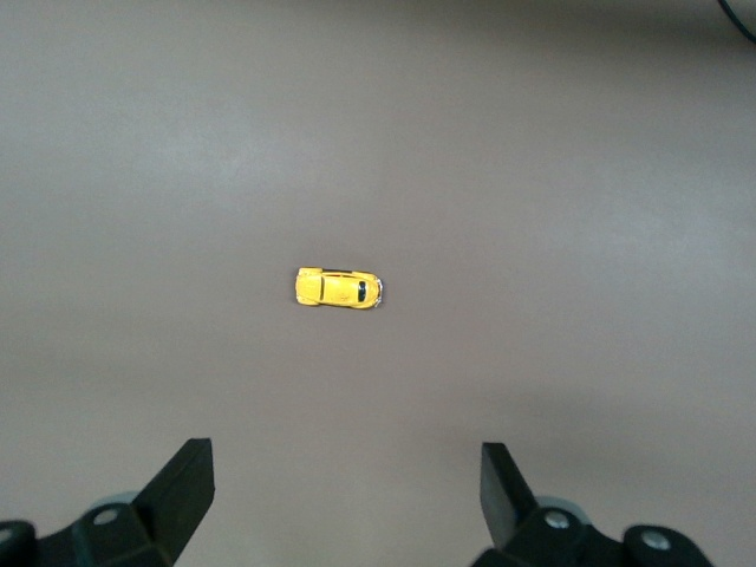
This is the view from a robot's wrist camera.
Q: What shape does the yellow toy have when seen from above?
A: A rounded oblong
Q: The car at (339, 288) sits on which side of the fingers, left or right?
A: left
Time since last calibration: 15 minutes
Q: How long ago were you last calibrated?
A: I was last calibrated 15 minutes ago.
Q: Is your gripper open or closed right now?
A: My gripper is open.
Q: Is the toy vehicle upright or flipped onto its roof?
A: The toy vehicle is upright, with its roof facing up.
